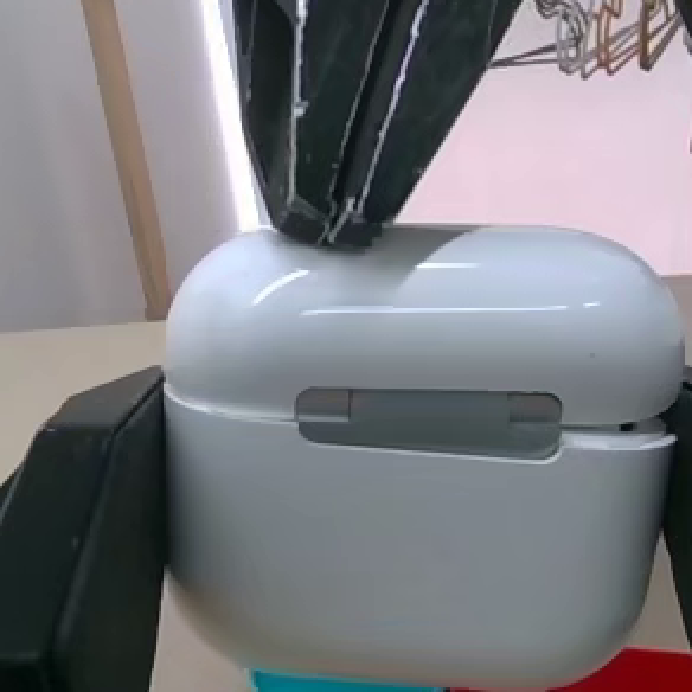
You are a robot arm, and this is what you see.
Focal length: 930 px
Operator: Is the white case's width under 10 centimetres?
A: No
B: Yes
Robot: B
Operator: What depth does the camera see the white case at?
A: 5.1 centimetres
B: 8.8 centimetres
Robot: B
